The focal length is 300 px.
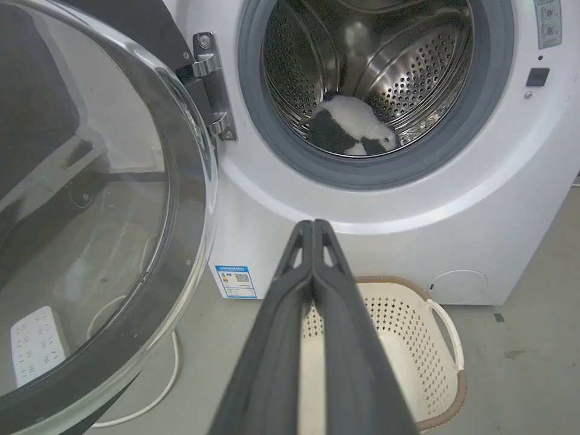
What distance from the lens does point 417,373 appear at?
1.687ft

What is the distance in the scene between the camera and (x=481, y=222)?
0.45 metres

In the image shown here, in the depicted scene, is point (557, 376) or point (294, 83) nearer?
point (557, 376)

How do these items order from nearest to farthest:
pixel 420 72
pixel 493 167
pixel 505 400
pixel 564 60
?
1. pixel 564 60
2. pixel 493 167
3. pixel 505 400
4. pixel 420 72

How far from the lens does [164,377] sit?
1.977ft

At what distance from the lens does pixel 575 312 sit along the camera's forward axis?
22.45 inches

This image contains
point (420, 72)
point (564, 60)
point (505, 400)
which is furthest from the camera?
point (420, 72)

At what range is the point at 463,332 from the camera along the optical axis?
1.907 ft

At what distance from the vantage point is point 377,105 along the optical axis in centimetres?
70.6

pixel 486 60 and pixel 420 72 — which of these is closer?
pixel 486 60

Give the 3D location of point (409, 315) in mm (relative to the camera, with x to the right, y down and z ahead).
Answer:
(222, 184, 531)

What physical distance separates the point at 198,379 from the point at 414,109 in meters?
0.72

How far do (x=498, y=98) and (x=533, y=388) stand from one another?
512mm

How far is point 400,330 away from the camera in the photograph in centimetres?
56.7

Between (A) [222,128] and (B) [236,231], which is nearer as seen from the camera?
(A) [222,128]

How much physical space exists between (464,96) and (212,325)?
2.152 ft

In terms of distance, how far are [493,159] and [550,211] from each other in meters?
0.14

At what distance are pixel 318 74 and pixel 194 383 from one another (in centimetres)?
72.6

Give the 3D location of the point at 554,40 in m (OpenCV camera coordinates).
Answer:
(0.307, -0.207, 0.297)

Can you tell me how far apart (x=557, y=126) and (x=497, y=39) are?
14.2cm

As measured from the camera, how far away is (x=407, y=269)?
0.55m

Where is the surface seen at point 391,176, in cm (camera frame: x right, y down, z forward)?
(15.9, -6.4, 44.8)

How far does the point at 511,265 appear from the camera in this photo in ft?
1.65
